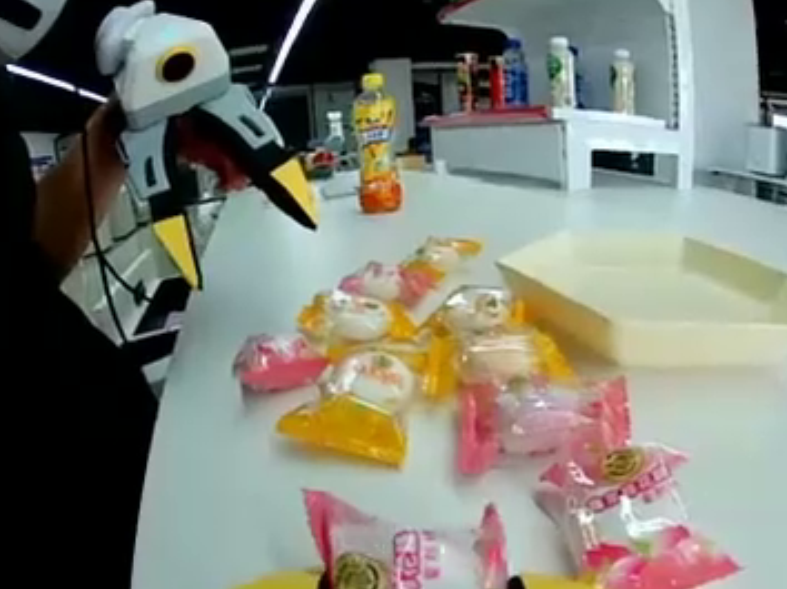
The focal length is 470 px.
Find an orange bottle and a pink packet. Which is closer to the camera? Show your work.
Orange bottle: at (372, 114), depth ≈ 61.6 cm
Pink packet: at (525, 416), depth ≈ 16.2 cm
Compare the depths: 16.2 < 61.6
Closer: pink packet
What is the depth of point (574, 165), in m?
0.83
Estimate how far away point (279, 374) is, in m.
0.22
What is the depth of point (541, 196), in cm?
77.2
